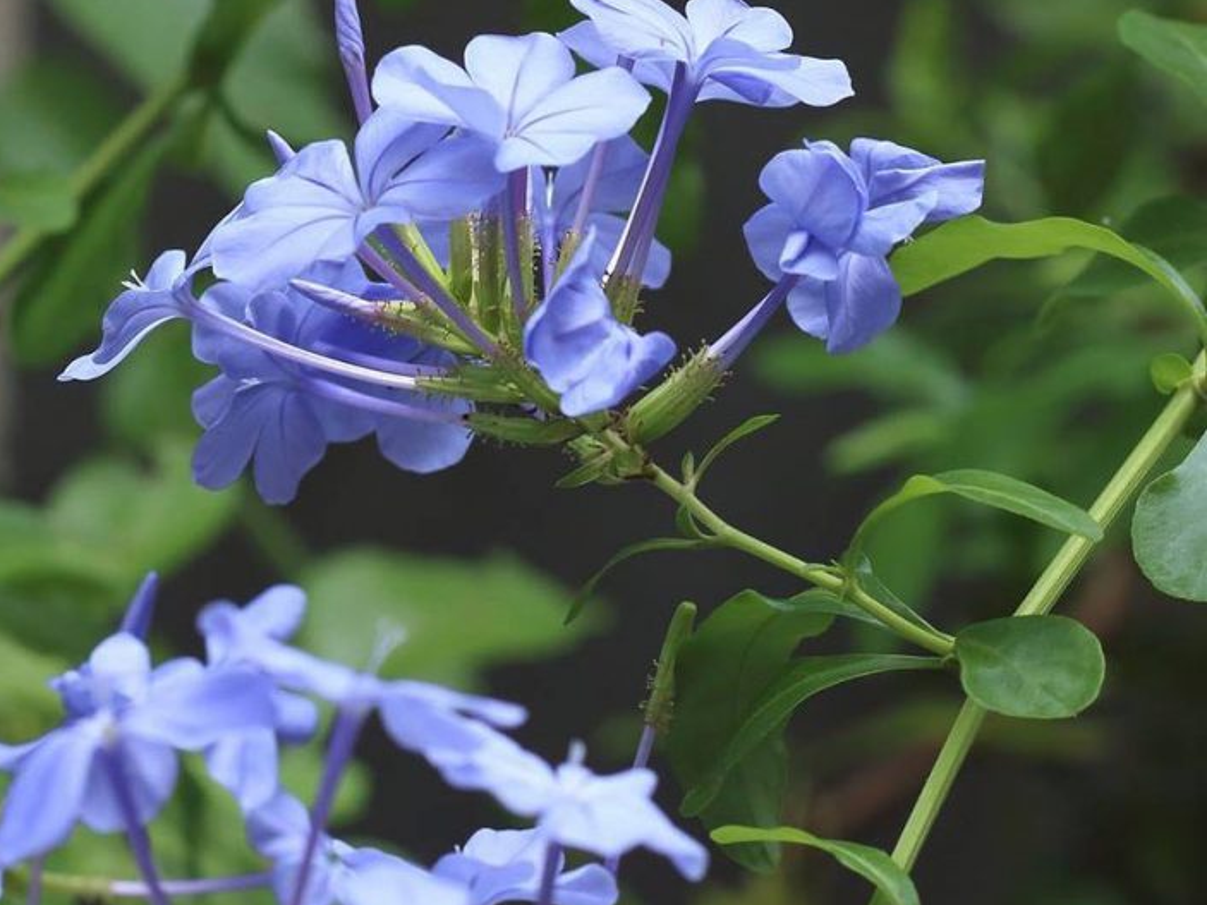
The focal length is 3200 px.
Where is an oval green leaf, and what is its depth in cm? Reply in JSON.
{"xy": [989, 498], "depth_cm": 30.6}
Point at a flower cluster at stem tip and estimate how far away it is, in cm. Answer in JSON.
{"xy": [515, 239], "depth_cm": 28.7}
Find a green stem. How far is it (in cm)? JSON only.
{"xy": [795, 564], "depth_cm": 30.1}
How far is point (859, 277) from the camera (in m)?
0.291
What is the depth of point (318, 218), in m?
0.278
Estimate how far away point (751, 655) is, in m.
0.314
